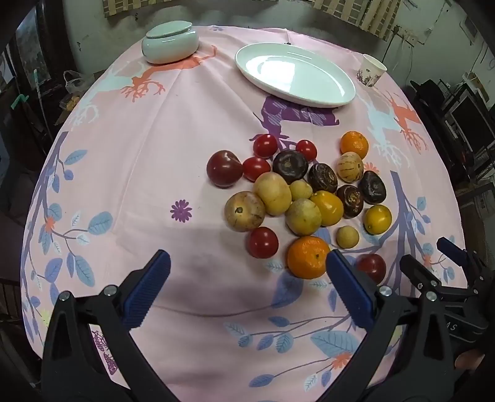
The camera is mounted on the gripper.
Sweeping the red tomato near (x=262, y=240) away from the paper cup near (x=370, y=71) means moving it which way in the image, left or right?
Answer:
left
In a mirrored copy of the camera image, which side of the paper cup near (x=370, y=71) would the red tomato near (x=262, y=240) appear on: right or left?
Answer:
right
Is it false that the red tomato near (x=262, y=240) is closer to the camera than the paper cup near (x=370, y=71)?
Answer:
no
